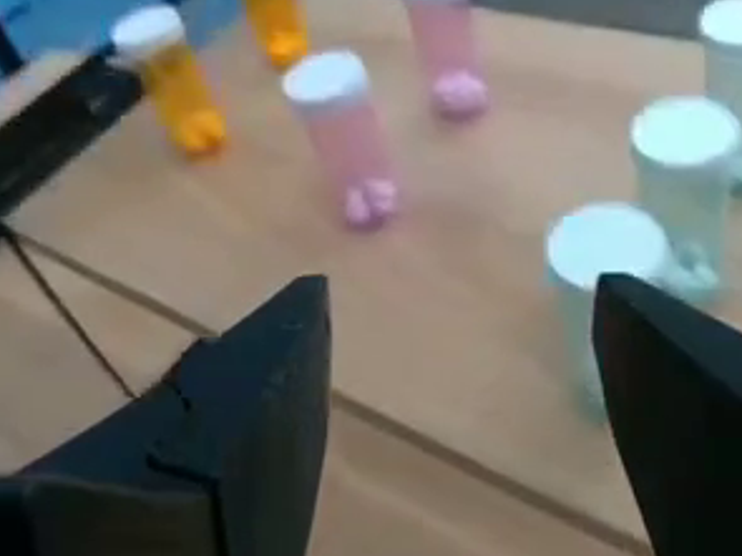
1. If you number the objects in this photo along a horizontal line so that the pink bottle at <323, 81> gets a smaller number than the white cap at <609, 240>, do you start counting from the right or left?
left
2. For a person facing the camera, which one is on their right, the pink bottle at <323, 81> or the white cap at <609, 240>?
the pink bottle
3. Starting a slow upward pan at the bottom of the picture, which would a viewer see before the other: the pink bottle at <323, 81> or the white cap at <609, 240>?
the white cap
